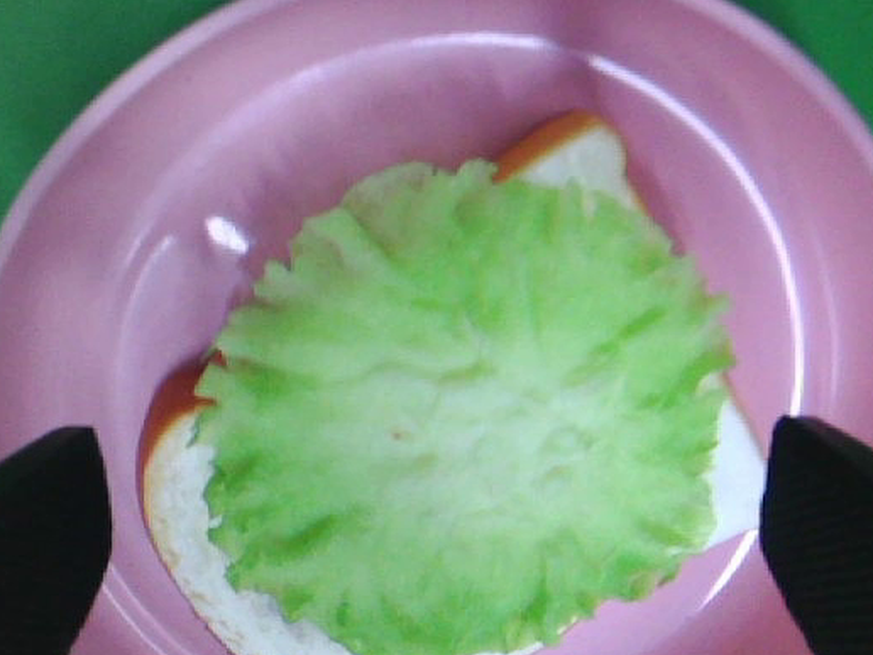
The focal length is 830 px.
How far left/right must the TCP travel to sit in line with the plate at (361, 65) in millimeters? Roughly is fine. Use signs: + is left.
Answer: 14
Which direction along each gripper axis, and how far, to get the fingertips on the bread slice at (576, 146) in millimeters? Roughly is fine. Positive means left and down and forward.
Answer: (-30, -33, 68)
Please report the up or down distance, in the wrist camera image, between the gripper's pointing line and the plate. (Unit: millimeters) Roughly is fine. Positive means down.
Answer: -49
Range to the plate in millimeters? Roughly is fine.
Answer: 172
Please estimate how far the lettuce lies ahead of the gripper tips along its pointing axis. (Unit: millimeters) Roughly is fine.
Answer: 56
